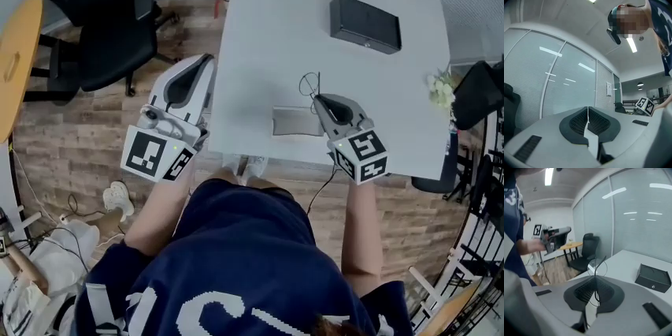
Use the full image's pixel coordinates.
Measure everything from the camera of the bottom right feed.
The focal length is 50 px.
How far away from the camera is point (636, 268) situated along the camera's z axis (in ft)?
1.078

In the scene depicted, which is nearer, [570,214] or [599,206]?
[599,206]

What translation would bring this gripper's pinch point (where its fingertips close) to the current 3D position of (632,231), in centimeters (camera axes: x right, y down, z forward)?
(64.9, -36.8, 43.6)

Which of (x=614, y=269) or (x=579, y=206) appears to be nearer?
(x=614, y=269)

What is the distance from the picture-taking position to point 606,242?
3.431 ft

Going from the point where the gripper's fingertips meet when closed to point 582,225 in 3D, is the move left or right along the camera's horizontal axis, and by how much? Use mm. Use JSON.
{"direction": "left", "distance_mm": 205}

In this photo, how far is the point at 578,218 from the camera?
5.727ft

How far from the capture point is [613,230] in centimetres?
80.3

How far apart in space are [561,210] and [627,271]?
3192 millimetres

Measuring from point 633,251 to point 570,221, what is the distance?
2817mm

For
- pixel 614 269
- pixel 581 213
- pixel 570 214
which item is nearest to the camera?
pixel 614 269

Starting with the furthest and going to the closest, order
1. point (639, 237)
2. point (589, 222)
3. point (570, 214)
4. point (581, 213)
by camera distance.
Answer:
point (570, 214) > point (581, 213) > point (589, 222) > point (639, 237)

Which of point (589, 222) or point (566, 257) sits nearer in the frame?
point (589, 222)

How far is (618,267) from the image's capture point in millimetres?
406

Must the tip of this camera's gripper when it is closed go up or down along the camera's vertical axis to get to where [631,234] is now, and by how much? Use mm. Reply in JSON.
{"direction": "up", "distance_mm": 322}

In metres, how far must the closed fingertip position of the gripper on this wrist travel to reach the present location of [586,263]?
0.991

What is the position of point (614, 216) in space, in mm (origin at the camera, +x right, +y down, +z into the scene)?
(453, -645, 706)

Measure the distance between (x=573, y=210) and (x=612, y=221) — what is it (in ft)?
7.164

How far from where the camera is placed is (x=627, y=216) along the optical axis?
0.517 meters

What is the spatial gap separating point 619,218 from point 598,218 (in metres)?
0.522

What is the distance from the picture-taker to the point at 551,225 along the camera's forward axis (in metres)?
1.957

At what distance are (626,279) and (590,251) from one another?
1062 mm

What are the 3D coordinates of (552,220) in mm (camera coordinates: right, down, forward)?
(-1693, -1453, 1911)

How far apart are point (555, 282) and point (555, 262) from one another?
1.206 metres

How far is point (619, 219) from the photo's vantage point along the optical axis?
64.6cm

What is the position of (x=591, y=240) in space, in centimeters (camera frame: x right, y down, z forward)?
(9.4, -30.9, 125.2)

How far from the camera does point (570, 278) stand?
1.289 m
